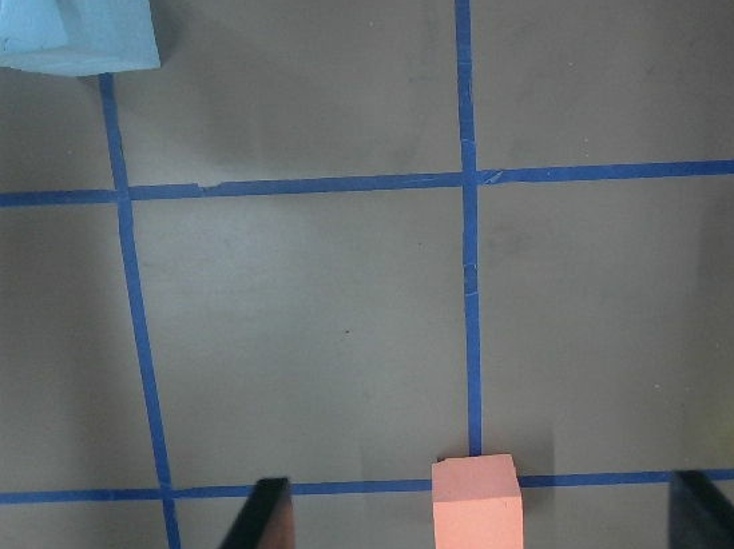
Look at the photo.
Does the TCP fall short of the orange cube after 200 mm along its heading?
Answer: yep
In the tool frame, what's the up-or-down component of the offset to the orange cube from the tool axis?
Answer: down: 132 mm
